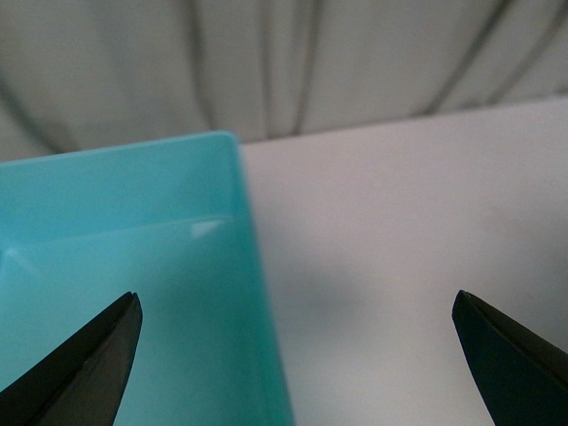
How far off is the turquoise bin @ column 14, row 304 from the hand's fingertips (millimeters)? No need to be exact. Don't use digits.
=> Three hundred twenty-five millimetres
